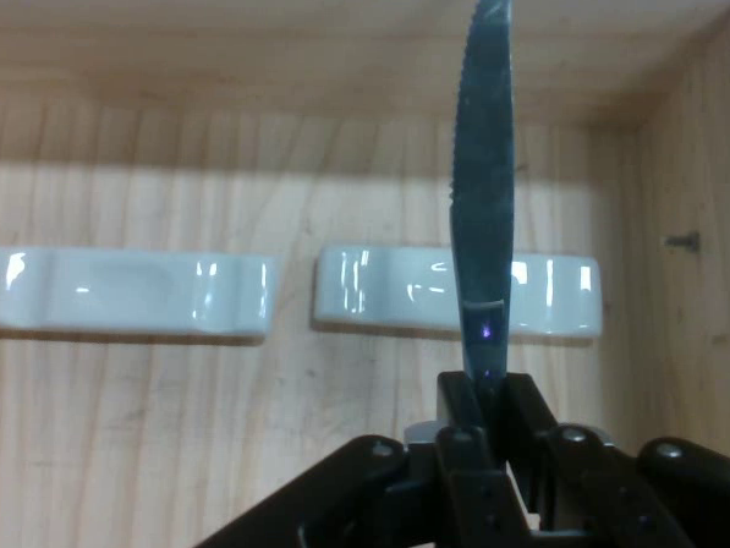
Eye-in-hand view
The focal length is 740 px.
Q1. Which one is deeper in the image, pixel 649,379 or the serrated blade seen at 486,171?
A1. pixel 649,379

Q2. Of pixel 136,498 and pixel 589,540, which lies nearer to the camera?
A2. pixel 589,540

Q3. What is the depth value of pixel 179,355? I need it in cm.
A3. approximately 28.7 cm

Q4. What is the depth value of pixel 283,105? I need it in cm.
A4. approximately 30.9 cm

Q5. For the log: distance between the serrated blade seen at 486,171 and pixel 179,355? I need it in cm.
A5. approximately 16.0 cm

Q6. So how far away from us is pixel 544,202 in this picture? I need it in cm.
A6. approximately 30.9 cm

